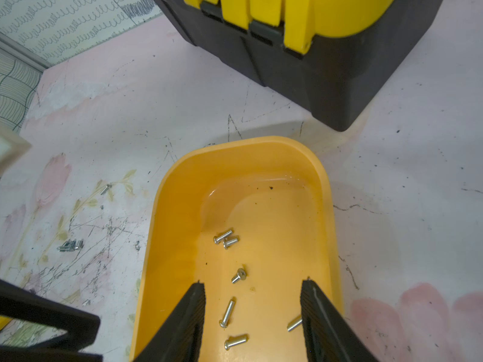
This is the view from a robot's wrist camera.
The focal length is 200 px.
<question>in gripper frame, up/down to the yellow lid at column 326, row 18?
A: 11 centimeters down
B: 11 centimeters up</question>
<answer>B: 11 centimeters up</answer>
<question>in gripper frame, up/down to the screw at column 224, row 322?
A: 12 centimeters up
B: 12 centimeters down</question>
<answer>B: 12 centimeters down</answer>
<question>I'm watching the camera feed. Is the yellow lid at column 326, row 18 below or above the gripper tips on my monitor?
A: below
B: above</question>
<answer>B: above</answer>
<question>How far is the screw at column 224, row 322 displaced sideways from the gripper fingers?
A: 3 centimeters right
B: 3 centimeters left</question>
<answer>B: 3 centimeters left</answer>
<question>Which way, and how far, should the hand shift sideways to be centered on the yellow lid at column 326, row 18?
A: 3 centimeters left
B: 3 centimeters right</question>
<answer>B: 3 centimeters right</answer>
